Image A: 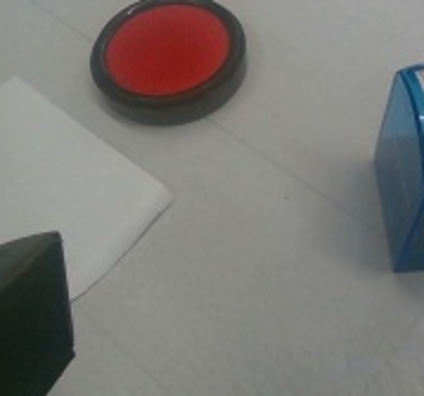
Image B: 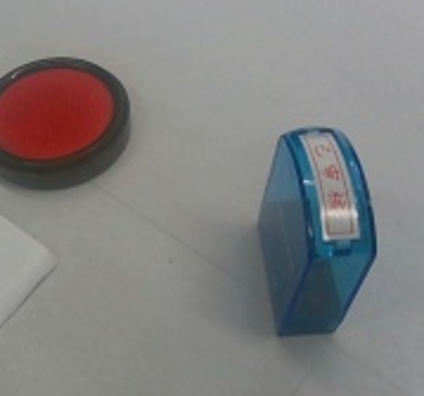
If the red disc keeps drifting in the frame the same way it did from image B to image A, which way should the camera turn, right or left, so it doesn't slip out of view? right
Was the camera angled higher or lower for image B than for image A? higher
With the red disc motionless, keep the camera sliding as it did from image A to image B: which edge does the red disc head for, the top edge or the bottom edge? the bottom edge
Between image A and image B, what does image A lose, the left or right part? right
